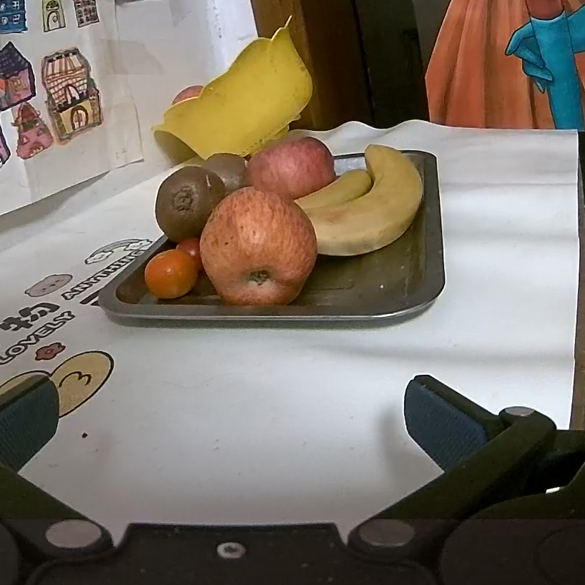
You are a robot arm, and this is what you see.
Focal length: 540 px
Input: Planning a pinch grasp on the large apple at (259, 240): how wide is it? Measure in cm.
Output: 6.1 cm
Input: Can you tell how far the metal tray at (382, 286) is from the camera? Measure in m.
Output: 0.300 m
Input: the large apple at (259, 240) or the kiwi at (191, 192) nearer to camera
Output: the large apple
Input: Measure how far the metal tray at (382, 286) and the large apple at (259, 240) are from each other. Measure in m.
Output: 0.082 m
